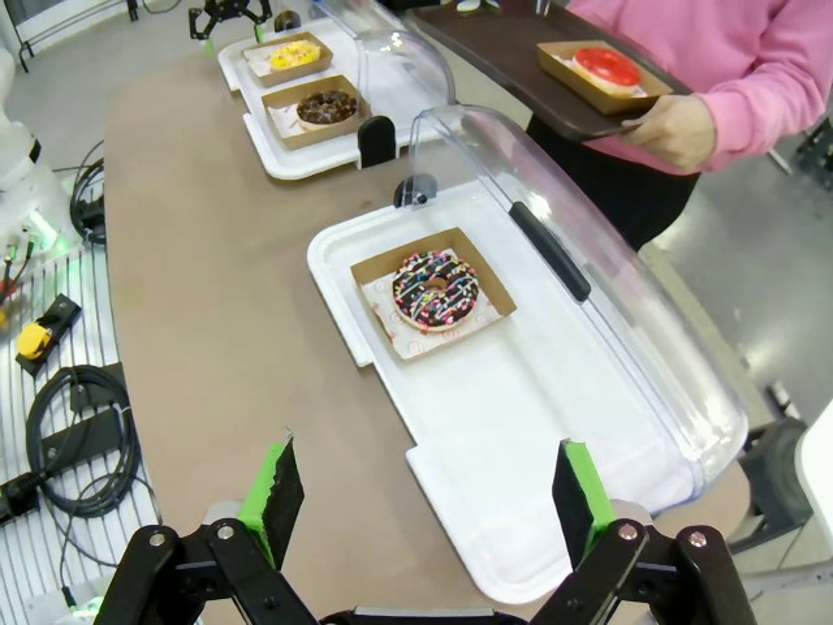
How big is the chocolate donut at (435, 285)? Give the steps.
Actual size ≈ 9.2 cm
Edge pixels: (392, 291), (478, 291)
Apparent size = 478 - 392 = 86 px
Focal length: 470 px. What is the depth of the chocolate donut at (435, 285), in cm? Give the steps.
Distance = focal length · actual size / apparent size = 470 · 9.2 / 86 = 50.3 cm
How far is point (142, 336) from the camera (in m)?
0.497
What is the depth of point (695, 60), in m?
0.514
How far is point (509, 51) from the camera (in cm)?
54.0
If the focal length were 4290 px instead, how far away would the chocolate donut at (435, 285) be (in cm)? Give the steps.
Distance = focal length · actual size / apparent size = 4290 · 9.2 / 86 = 458.9 cm
